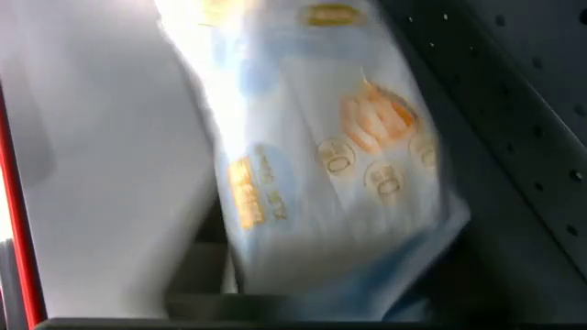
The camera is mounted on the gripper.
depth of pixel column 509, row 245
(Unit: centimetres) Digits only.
17.0
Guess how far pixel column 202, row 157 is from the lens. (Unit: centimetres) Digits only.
20.4
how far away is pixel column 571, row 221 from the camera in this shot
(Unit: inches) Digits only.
5.9
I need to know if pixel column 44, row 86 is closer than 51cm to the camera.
Yes.
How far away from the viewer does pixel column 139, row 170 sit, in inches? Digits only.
8.2
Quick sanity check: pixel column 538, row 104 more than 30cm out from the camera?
No.
